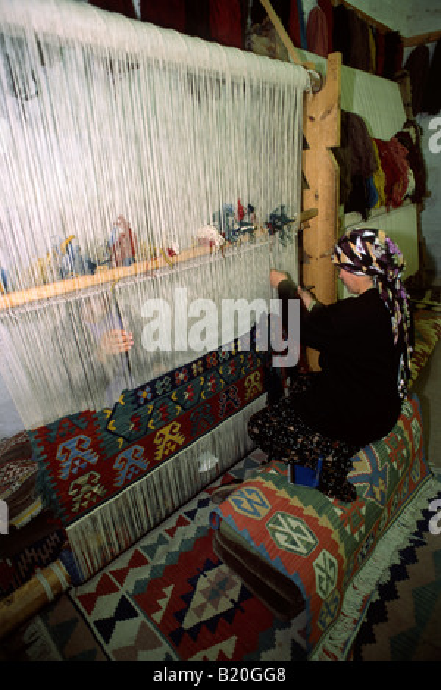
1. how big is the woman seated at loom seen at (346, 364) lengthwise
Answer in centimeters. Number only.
88
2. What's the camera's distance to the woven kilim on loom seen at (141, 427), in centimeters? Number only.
140
